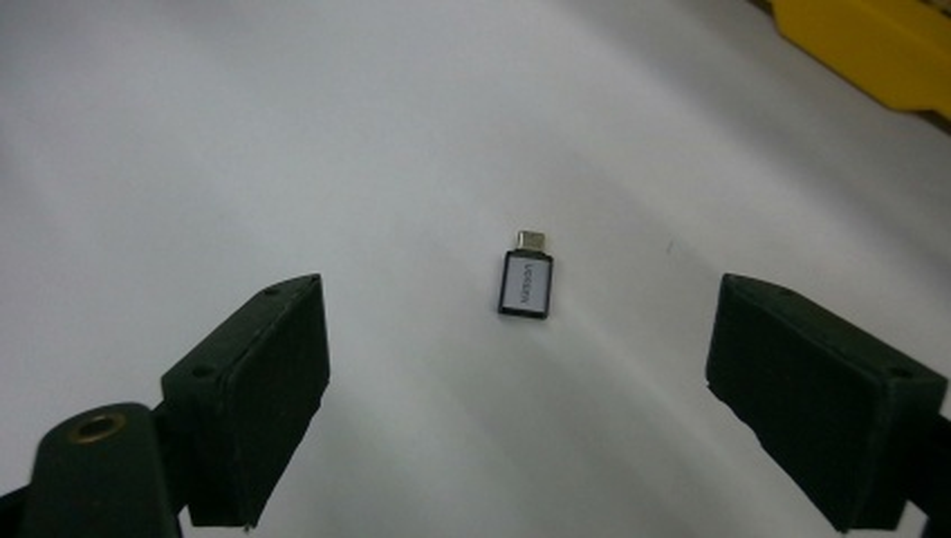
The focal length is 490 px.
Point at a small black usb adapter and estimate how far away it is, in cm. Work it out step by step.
Position in the image: (525, 276)
Opposite edges: (506, 272), (551, 276)
Size in pixels = √((551 - 506)² + (276 - 272)²) = 45 px
Physical size ≈ 1.3 cm
Distance = focal length · physical size / size in pixels = 490 · 1.3 / 45 = 14.2 cm
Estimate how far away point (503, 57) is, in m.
0.182
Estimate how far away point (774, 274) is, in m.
0.146
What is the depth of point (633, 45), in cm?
18.3
